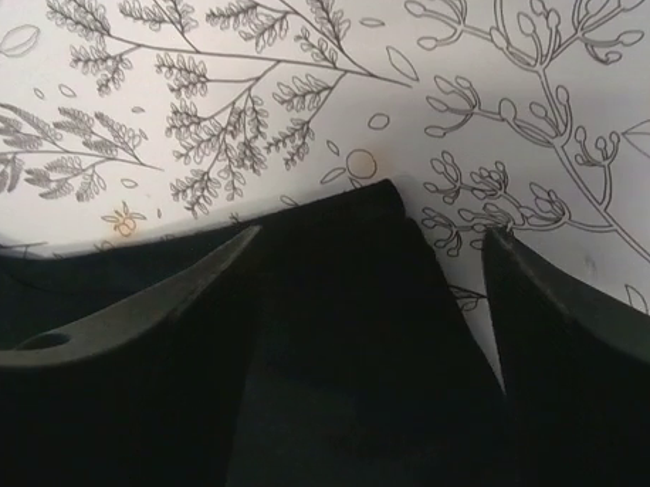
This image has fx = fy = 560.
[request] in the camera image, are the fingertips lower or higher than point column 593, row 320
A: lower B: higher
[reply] B
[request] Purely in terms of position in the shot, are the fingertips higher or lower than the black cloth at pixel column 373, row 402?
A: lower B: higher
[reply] B
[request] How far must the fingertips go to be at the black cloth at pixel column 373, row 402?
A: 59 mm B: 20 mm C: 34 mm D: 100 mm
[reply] A
